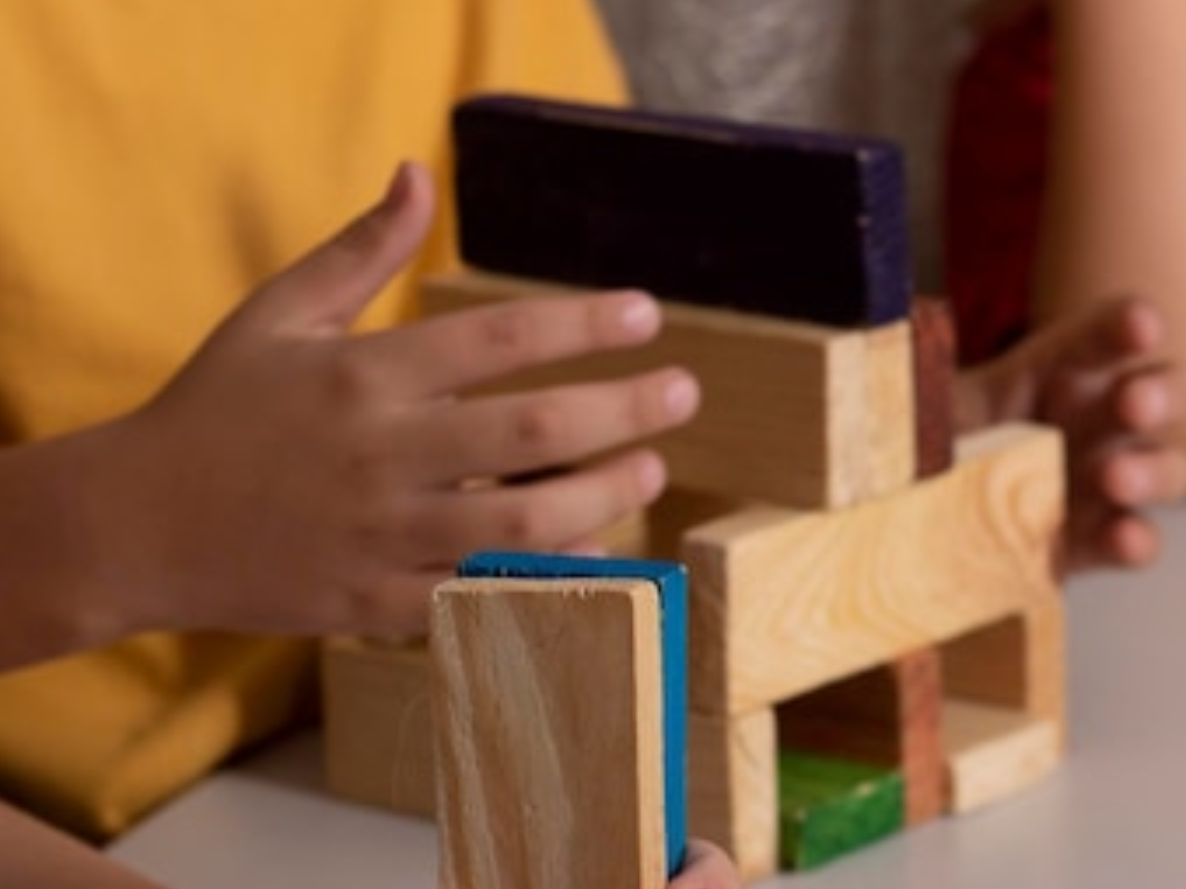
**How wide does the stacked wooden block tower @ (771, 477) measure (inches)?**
7.9 inches

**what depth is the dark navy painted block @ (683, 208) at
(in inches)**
50.4 inches

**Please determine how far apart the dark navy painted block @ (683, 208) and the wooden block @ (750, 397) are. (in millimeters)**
52 millimeters

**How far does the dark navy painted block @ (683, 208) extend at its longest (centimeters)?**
11.8 centimeters

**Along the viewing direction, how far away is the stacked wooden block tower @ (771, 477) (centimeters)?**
128.2 centimeters

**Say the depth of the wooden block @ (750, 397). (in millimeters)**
1277 millimeters

